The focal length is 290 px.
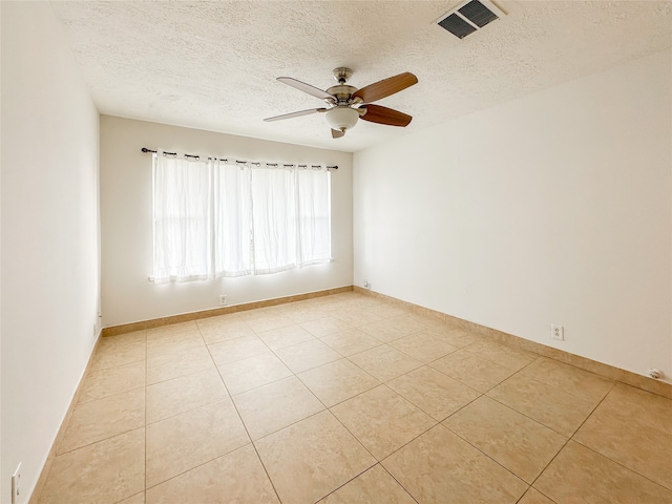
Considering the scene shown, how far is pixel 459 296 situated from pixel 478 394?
60.8 inches

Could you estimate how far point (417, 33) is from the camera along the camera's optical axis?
1.87 metres

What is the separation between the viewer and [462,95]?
109 inches

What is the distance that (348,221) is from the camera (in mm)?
5180

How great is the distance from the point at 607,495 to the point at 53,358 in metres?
2.95

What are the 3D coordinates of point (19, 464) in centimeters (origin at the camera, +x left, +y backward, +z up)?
(132, -119, -88)

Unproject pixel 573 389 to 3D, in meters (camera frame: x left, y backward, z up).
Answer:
(-1.84, -2.22, -1.06)

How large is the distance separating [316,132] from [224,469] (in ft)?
12.1

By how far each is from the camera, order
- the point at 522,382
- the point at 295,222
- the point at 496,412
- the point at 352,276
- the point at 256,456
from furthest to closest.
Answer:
1. the point at 352,276
2. the point at 295,222
3. the point at 522,382
4. the point at 496,412
5. the point at 256,456

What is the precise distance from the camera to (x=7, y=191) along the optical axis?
44.4 inches

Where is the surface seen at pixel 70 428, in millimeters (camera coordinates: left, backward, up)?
(1678, -1815, -1120)

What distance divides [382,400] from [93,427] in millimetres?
1906

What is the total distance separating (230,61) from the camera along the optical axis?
2.17m

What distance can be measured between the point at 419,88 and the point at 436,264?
210cm

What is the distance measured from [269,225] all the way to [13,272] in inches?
124

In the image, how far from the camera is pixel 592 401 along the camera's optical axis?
2068 millimetres

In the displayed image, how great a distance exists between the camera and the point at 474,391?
221 cm

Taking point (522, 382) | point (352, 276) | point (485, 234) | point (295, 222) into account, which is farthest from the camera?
point (352, 276)

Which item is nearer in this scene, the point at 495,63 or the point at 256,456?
the point at 256,456

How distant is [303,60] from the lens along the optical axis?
7.05 feet

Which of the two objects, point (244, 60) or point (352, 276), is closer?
point (244, 60)

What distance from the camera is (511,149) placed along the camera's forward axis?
2.94 m

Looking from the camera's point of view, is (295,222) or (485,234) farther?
(295,222)
